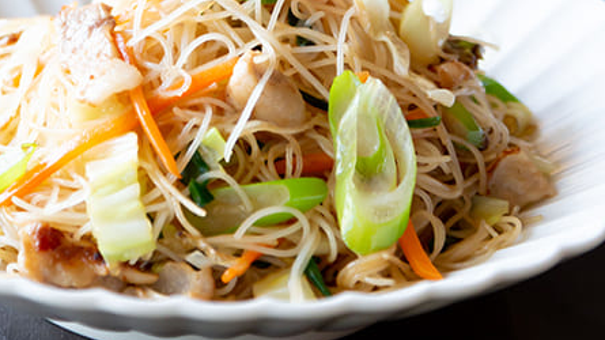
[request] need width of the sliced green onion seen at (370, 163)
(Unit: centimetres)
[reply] I'd put it at 2.1 cm.
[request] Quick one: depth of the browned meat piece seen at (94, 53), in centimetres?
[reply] It's about 41.9 cm away.
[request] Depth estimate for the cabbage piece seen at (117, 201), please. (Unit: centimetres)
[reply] Somewhere near 39.6 cm.
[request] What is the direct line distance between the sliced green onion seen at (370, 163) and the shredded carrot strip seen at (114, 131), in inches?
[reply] Just about 2.6 in.
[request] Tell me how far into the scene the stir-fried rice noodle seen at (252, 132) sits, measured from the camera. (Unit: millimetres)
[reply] The camera is 413 mm from the stir-fried rice noodle seen at (252, 132).
